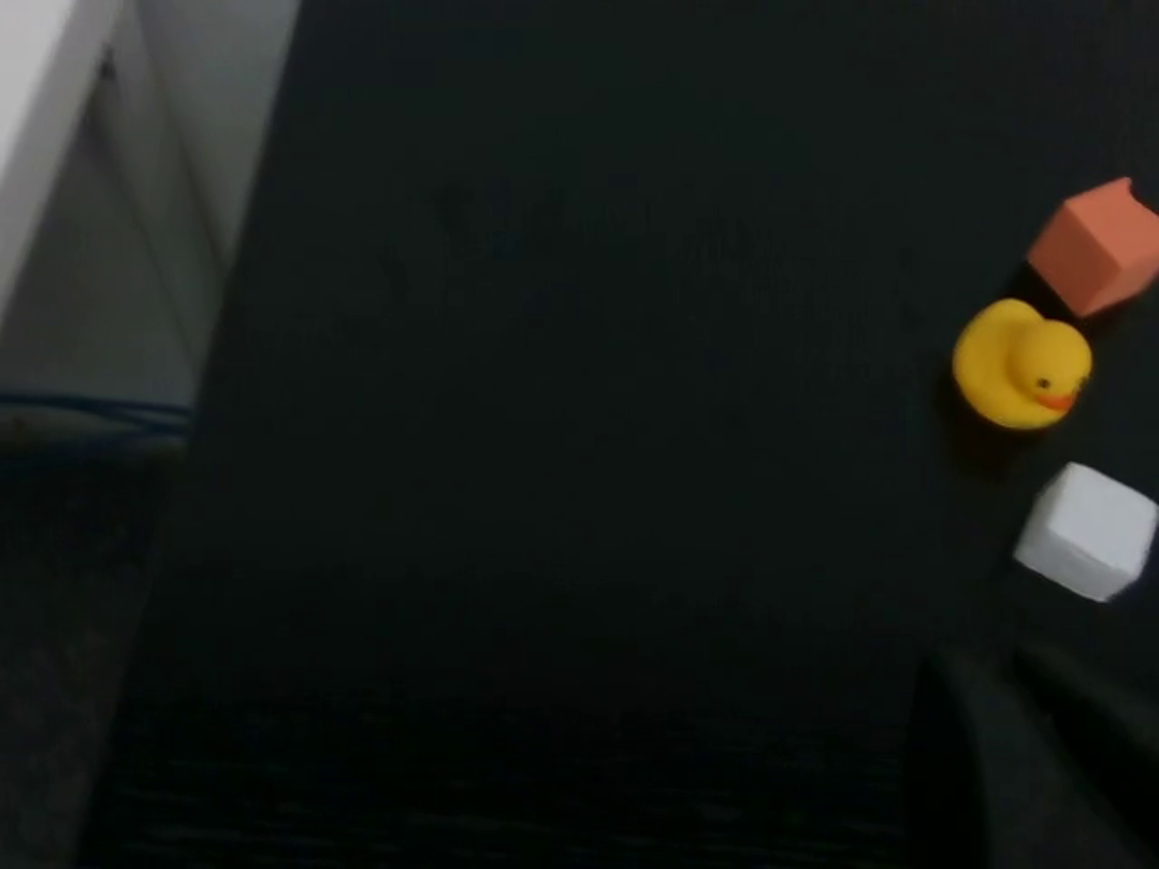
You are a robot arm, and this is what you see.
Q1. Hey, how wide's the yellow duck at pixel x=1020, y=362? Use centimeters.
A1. 5.3cm.

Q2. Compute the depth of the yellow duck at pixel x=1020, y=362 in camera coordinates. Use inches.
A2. 17.5in.

